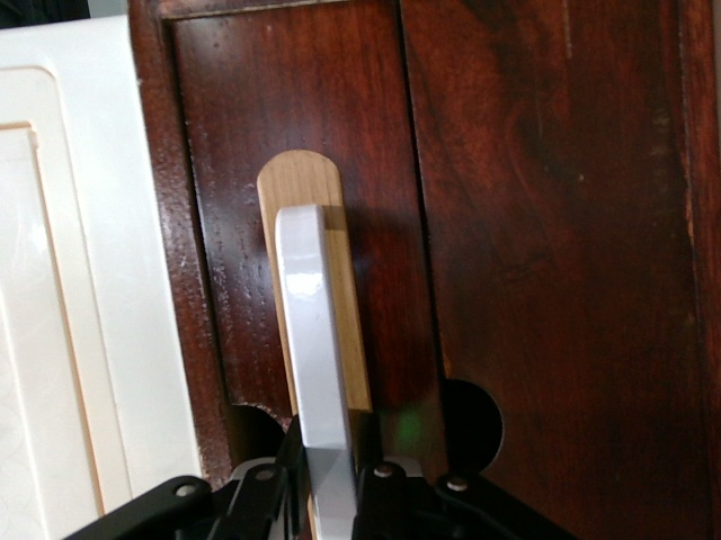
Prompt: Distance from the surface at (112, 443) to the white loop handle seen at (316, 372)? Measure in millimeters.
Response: 95

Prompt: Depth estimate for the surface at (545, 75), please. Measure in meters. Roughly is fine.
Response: 0.15

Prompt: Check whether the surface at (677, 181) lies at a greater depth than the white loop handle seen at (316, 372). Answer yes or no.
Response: yes

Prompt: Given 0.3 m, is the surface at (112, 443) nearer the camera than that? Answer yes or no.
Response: yes

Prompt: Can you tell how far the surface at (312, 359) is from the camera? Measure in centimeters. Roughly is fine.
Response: 13

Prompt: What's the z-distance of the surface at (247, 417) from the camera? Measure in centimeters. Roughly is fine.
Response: 17

